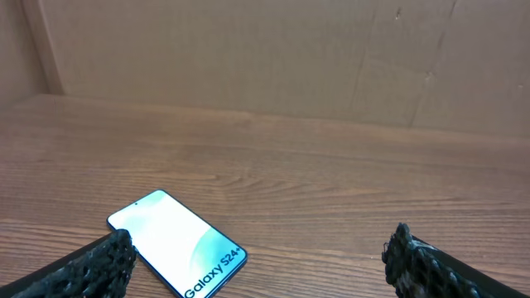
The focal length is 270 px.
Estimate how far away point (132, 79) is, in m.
0.60
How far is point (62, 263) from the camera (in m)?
0.07
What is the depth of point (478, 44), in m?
0.53
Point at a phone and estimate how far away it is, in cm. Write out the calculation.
Position in the image: (192, 256)
Endpoints: (150, 267), (200, 217)
Size in the image = √((200 - 150)² + (267 - 217)²) = 71 px
Actual size ≈ 7.3 cm
Depth = focal length × actual size / size in the image = 270 × 7.3 / 71 = 27.8 cm
